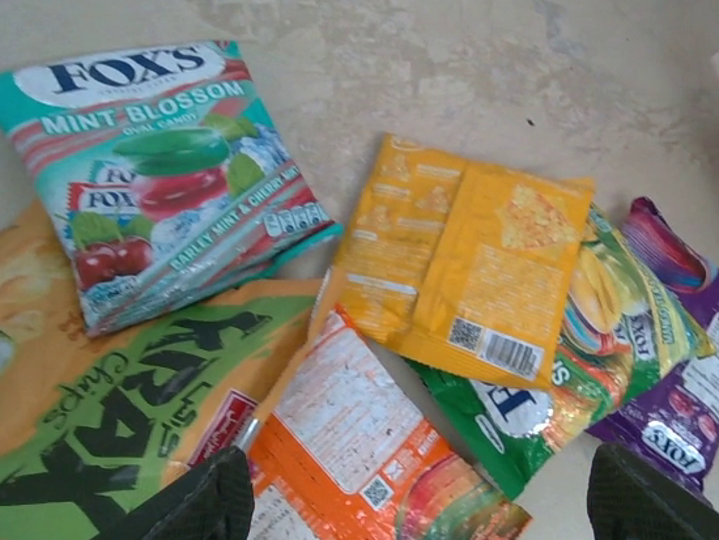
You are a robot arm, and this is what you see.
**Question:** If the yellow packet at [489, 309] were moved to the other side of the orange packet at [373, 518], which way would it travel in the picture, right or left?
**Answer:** left

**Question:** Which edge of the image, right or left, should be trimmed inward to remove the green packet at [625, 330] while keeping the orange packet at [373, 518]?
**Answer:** right

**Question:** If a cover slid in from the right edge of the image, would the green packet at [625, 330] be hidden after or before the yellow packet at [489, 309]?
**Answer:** before

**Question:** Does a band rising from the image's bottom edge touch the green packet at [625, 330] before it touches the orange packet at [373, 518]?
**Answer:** no

